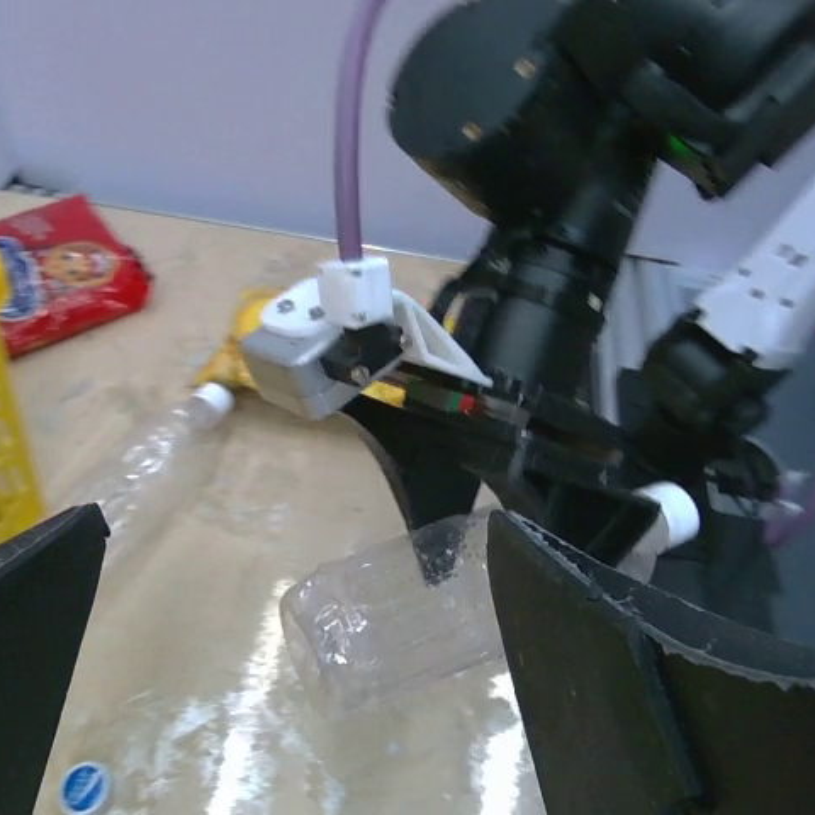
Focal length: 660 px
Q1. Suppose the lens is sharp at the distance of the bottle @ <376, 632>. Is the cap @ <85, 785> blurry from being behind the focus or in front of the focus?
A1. Behind the focus.

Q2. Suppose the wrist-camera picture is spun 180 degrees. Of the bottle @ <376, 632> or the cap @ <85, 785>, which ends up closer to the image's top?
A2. The cap.

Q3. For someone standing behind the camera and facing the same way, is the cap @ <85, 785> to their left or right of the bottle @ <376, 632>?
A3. Left.

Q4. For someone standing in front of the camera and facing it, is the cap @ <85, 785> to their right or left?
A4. Right.

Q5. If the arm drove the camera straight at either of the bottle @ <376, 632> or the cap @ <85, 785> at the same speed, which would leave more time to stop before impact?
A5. The cap.

